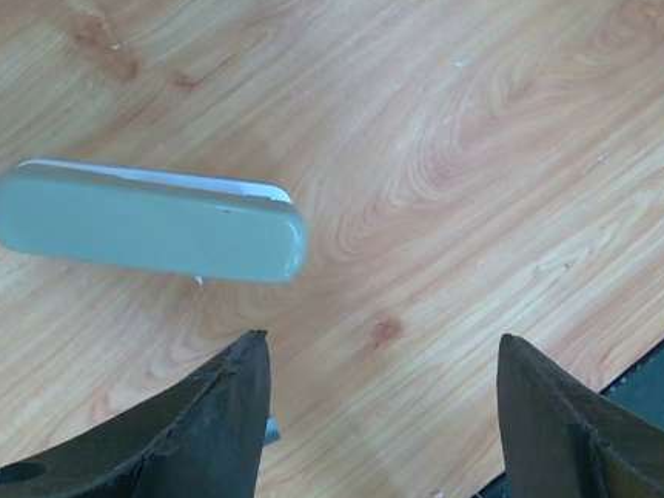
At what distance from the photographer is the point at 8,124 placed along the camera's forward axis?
25.3cm

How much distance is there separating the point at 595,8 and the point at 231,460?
27.8cm

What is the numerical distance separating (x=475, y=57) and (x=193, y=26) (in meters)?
0.120

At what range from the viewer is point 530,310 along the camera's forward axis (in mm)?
334

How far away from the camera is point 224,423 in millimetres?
104

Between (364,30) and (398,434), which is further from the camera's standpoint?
(398,434)

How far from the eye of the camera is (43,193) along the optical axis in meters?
0.224

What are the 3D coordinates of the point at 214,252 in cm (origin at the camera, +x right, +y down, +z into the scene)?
(-3.9, 0.1, 23.1)

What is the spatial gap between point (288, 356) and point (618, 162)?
0.189m

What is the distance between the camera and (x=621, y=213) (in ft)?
1.096

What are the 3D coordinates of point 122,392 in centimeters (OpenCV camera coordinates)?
(-8.9, 6.1, 29.0)

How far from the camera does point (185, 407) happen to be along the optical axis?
0.099m

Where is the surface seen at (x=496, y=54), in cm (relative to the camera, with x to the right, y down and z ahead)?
(7.4, -8.7, 29.5)

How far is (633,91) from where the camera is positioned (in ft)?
1.042

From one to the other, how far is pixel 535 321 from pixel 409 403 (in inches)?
3.07

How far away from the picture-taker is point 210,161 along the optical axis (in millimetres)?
274

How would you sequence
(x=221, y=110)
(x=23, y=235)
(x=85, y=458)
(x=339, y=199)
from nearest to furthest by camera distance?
1. (x=85, y=458)
2. (x=23, y=235)
3. (x=221, y=110)
4. (x=339, y=199)

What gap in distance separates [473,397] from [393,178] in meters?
0.125

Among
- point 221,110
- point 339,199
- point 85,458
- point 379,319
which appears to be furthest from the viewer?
point 379,319

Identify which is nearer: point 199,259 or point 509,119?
point 199,259

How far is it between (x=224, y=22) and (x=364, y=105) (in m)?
0.065

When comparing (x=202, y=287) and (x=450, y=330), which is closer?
(x=202, y=287)

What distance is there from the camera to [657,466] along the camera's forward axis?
75 millimetres
